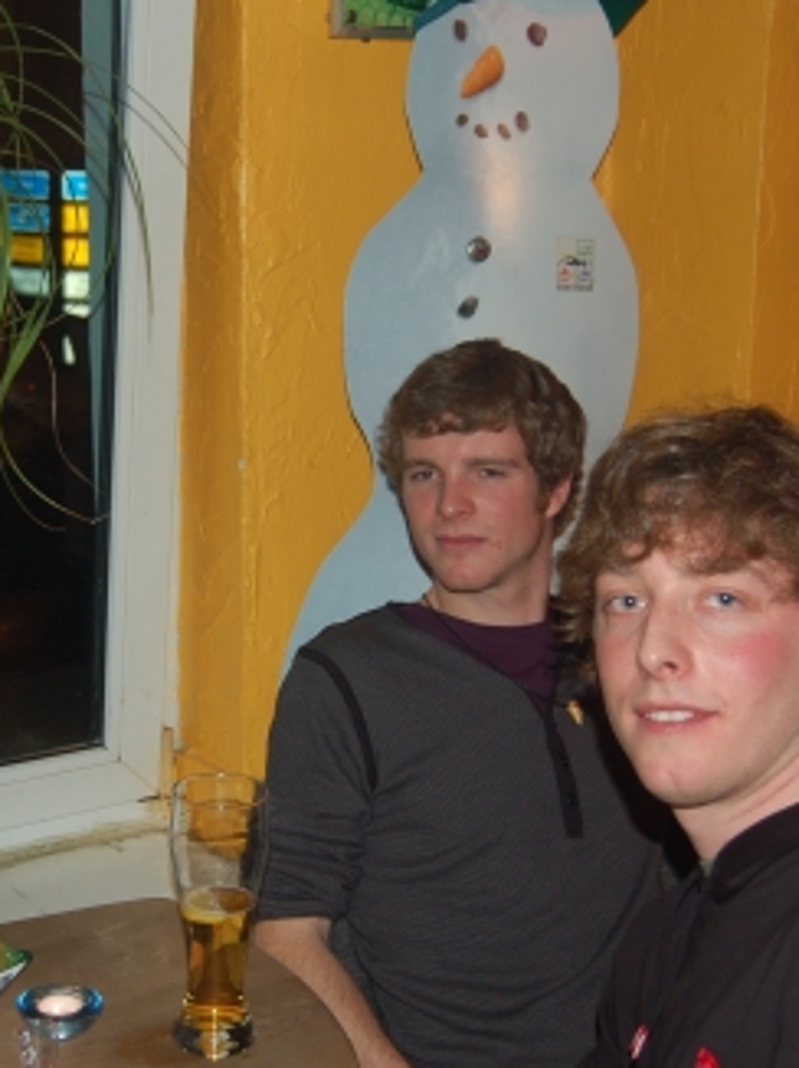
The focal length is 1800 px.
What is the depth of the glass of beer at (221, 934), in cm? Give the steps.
Edges: (213, 772), (213, 1061)
Real span ~ 25.0 cm
Span in pixels = 1061 - 772 = 289 px
Depth = focal length * real span / span in pixels = 1800 * 25.0 / 289 = 155.7 cm
